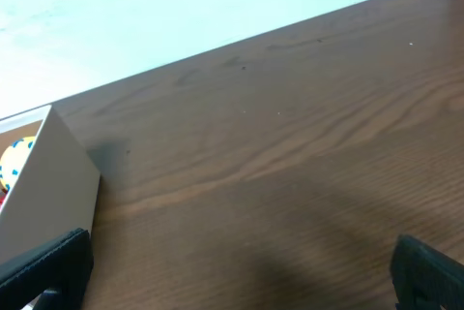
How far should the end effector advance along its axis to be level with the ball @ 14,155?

18.3 cm

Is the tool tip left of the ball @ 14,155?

No

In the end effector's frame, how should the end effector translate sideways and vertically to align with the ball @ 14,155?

Left 20.6 cm / down 5.8 cm

